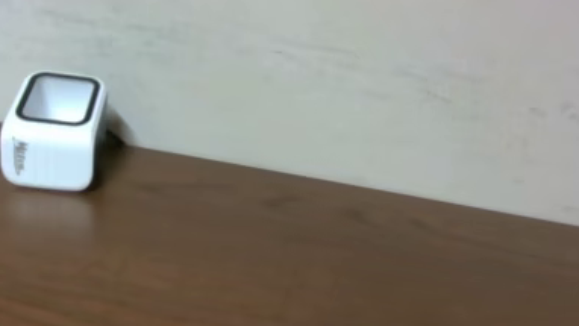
How broad is the white barcode scanner? (Unit: centimetres) Reply in plain English. Width-wise, the white barcode scanner comes in at 9.1 cm.
Estimate how far from the lens the white barcode scanner is. (Unit: centimetres) Reply in plain English. Measured from the camera, the white barcode scanner is 45.8 cm away.
